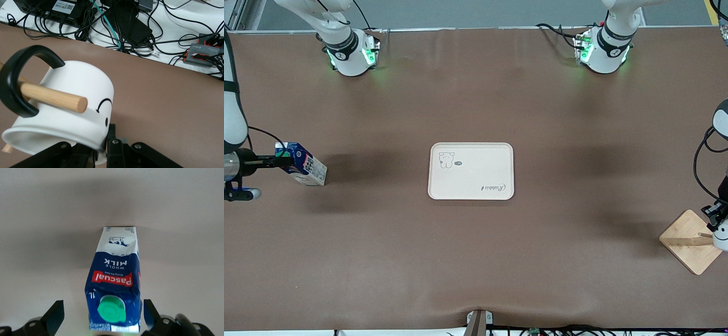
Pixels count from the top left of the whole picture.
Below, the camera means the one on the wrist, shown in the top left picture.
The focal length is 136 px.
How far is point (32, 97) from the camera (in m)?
0.102
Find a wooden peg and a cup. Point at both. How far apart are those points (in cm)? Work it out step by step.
Wooden peg: at (53, 98), depth: about 9.7 cm
Cup: at (77, 91), depth: about 12.6 cm
Gap across the image: about 1.1 cm
Depth gap = 12.6 - 9.7 = 2.9 cm
Distance = sqrt(gap across the image^2 + depth gap^2) = sqrt(1.1^2 + 2.9^2) = 3.1 cm
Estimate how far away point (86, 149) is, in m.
0.107
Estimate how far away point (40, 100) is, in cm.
11.2
